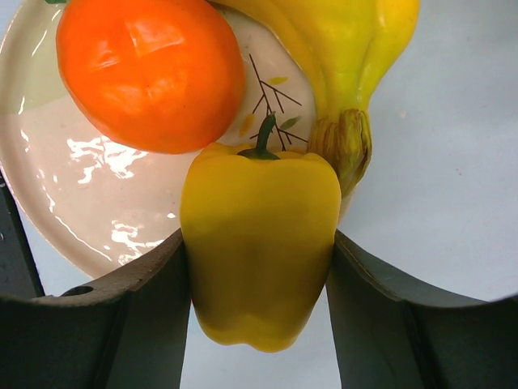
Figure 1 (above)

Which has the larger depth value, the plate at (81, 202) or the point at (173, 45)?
The plate at (81, 202)
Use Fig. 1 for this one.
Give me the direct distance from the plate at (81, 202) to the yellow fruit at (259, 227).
12.9cm
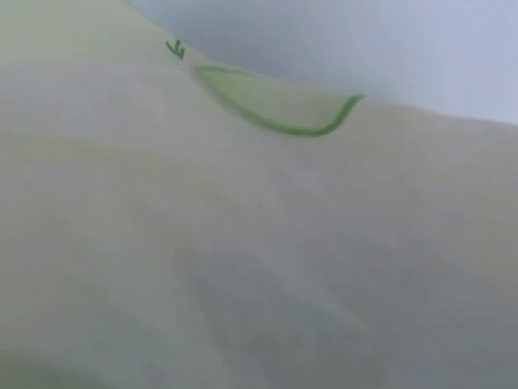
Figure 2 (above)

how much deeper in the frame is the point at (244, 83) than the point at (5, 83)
2.6cm
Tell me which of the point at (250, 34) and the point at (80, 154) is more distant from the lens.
The point at (250, 34)
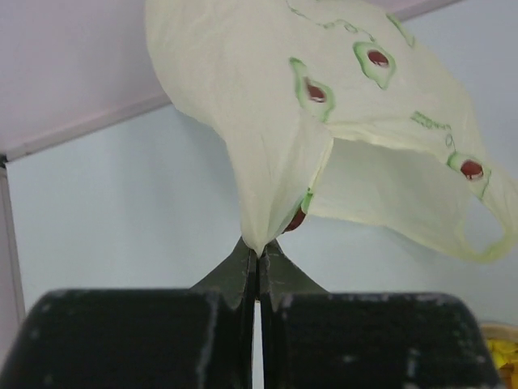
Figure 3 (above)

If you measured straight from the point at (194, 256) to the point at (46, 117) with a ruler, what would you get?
33.3cm
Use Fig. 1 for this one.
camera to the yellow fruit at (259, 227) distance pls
11.1cm
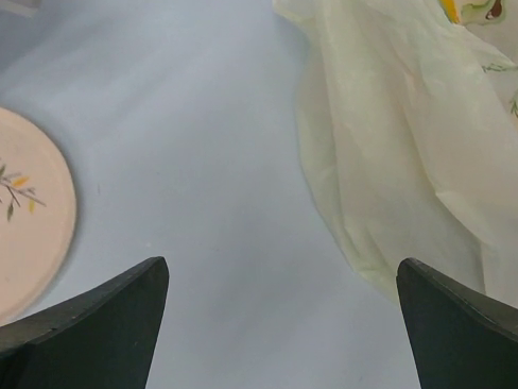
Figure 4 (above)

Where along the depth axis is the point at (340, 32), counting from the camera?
26.4cm
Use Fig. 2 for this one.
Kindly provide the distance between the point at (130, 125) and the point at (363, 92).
10.0cm
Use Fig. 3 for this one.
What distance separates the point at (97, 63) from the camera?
45.1cm
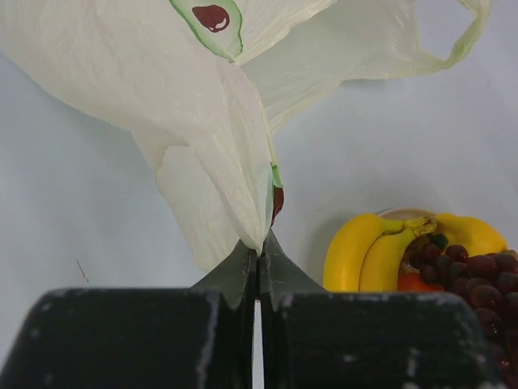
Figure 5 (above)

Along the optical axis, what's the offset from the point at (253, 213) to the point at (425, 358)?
-8.8cm
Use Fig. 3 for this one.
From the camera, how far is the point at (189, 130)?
52.1cm
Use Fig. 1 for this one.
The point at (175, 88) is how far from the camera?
13.2cm
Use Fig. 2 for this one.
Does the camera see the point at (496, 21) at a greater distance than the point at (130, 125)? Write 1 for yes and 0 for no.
1
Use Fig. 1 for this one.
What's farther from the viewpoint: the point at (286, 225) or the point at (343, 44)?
The point at (343, 44)
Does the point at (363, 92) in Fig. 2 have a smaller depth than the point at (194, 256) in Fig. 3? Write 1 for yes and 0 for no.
1
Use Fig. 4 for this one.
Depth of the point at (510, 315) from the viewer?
8.8cm
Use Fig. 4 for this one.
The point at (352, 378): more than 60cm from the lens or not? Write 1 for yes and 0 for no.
0
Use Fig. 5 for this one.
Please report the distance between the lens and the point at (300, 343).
3.2cm
